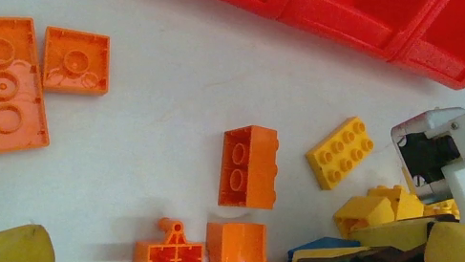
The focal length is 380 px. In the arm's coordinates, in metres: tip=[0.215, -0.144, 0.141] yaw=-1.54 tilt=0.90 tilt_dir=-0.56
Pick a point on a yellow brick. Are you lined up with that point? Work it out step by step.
Yellow brick: at (362, 211)
Going straight down, the gripper lands at: (98, 224)
Error right in the picture ≈ 0.183 m
Error up in the picture ≈ 0.002 m
Picture right, in the arm's axes = (cos(yaw), sin(yaw)) = (cos(-1.54), sin(-1.54)) = (0.031, -1.000)
Picture up, in the arm's axes = (-sin(yaw), cos(yaw)) = (1.000, 0.031)
Move = error right * picture right + error up * picture up = 0.183 * (0.031, -1.000) + 0.002 * (1.000, 0.031) = (0.008, -0.183) m
New position = tip + move = (0.215, -0.144) + (0.008, -0.183) = (0.223, -0.327) m
Length of the move = sqrt(0.008^2 + (-0.183)^2) = 0.183 m
Lined up (within 0.02 m)? 0.183 >= 0.02, so no
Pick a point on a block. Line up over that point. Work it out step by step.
Block: at (332, 159)
Going straight down, the gripper lands at: (98, 224)
Error right in the picture ≈ 0.162 m
Error up in the picture ≈ 0.041 m
Picture right, in the arm's axes = (cos(yaw), sin(yaw)) = (cos(-1.54), sin(-1.54)) = (0.031, -1.000)
Picture up, in the arm's axes = (-sin(yaw), cos(yaw)) = (1.000, 0.031)
Move = error right * picture right + error up * picture up = 0.162 * (0.031, -1.000) + 0.041 * (1.000, 0.031) = (0.046, -0.161) m
New position = tip + move = (0.215, -0.144) + (0.046, -0.161) = (0.261, -0.305) m
Length of the move = sqrt(0.046^2 + (-0.161)^2) = 0.167 m
Lined up already (within 0.02 m)? 0.167 >= 0.02, so no
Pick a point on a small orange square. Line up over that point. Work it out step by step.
Small orange square: at (75, 63)
Going straight down, the gripper lands at: (98, 224)
Error right in the picture ≈ -0.021 m
Error up in the picture ≈ 0.082 m
Picture right, in the arm's axes = (cos(yaw), sin(yaw)) = (cos(-1.54), sin(-1.54)) = (0.031, -1.000)
Picture up, in the arm's axes = (-sin(yaw), cos(yaw)) = (1.000, 0.031)
Move = error right * picture right + error up * picture up = -0.021 * (0.031, -1.000) + 0.082 * (1.000, 0.031) = (0.081, 0.024) m
New position = tip + move = (0.215, -0.144) + (0.081, 0.024) = (0.296, -0.120) m
Length of the move = sqrt(0.081^2 + 0.024^2) = 0.084 m
Lined up already (within 0.02 m)? 0.084 >= 0.02, so no
